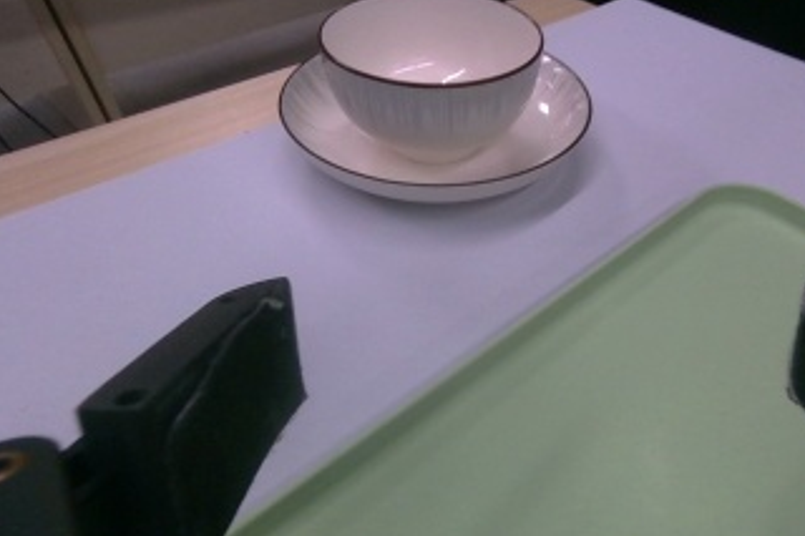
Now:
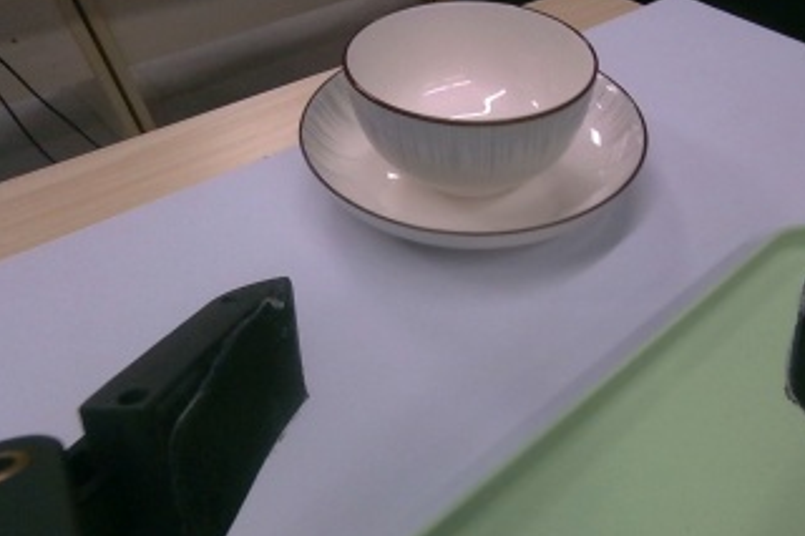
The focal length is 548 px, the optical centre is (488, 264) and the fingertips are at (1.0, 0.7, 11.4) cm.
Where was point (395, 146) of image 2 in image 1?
[365, 111]
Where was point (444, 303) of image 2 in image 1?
[413, 248]
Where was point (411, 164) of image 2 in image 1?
[380, 128]
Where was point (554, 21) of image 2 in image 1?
[512, 10]
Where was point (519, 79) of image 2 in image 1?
[475, 58]
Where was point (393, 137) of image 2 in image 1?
[363, 102]
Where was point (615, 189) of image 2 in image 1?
[561, 149]
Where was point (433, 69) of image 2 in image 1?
[400, 49]
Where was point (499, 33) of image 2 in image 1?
[457, 18]
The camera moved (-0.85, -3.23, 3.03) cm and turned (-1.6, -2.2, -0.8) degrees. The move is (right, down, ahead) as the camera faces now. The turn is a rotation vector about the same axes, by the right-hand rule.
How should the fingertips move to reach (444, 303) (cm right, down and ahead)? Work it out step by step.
In image 1: (413, 248)
Lens distortion: small
Corrected for the turn = (413, 248) rotated by (1.6, 2.2, 0.8) degrees = (435, 232)
Disparity in y = 232 − 303 = -71 px
Pixels from centre = 232 − 264 = -32 px
Depth = (focal length × move down − pixels from centre × move ahead) / disparity = (548 × (-3.23) − (-32) × 3.03) / (-71) = (-1770.04 − (-96.96)) / (-71) = -1673.08 / (-71) = 23.6 cm
Right of the camera = (x − centre x) × depth / focal length = (444 − 488) × 23.6 / 548 = -1.9 cm
Down from the camera = (y − centre y) × depth / focal length = (303 − 264) × 23.6 / 548 = 1.7 cm
From the fingertips = (right, down, depth) − fingertips = (-1.9, 1.7, 23.6) − (1.0, 0.7, 11.4) = (-2.9, 1.0, 12.2) cm
Between the fingers? no
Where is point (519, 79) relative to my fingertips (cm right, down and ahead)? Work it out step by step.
In image 1: (475, 58)
Lens distortion: small
Corrected for the turn = (475, 58) rotated by (1.6, 2.2, 0.8) degrees = (499, 40)
Disparity in y = 40 − 79 = -39 px
Pixels from centre = 40 − 264 = -224 px
Depth = (focal length × move down − pixels from centre × move ahead) / disparity = (548 × (-3.23) − (-224) × 3.03) / (-39) = (-1770.04 − (-678.72)) / (-39) = -1091.32 / (-39) = 28.0 cm
Right of the camera = (x − centre x) × depth / focal length = (519 − 488) × 28.0 / 548 = 1.6 cm
Down from the camera = (y − centre y) × depth / focal length = (79 − 264) × 28.0 / 548 = -9.5 cm
From the fingertips = (right, down, depth) − fingertips = (1.6, -9.5, 28.0) − (1.0, 0.7, 11.4) = (0.6, -10.2, 16.6) cm
Between the fingers? no
